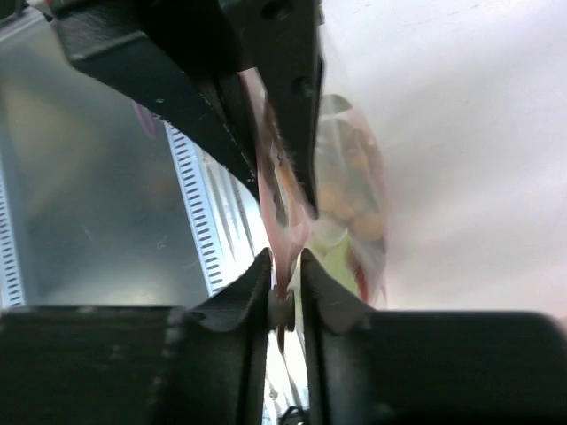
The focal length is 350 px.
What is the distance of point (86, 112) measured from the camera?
585mm

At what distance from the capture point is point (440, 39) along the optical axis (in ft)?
1.543

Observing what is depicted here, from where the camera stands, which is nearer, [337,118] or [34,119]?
[337,118]

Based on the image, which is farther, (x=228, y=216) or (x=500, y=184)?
(x=228, y=216)

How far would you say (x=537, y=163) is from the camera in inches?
17.16

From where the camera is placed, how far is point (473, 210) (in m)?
0.449

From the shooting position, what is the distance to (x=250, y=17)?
3.67 inches

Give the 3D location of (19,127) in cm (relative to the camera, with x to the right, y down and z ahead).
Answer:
(-45.3, -14.9, 58.0)

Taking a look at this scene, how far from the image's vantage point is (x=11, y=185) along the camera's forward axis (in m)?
0.596

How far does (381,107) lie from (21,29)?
0.579 metres

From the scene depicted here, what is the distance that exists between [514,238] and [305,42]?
0.444m

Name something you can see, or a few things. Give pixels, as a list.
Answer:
- pink-red zipper [282,199]

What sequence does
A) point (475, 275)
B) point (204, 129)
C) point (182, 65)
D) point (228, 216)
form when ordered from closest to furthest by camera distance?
point (182, 65)
point (204, 129)
point (475, 275)
point (228, 216)

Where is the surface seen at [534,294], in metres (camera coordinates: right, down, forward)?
(0.308, 0.099, 0.426)

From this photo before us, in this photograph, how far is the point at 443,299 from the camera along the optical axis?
0.450 metres

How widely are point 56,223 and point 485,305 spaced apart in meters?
0.679

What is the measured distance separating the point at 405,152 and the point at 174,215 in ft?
1.179

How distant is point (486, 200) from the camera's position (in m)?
0.446
